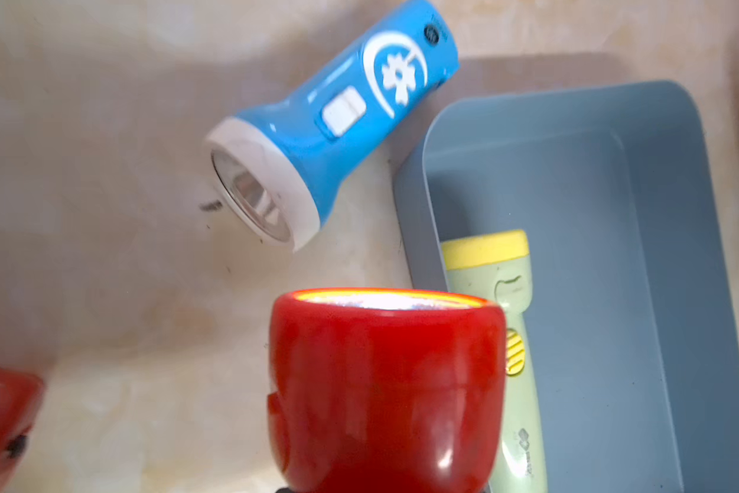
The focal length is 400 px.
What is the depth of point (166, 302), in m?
0.155
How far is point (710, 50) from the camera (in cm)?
29.6
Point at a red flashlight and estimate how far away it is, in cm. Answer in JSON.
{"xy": [386, 363], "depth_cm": 6.3}
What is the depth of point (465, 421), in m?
0.067
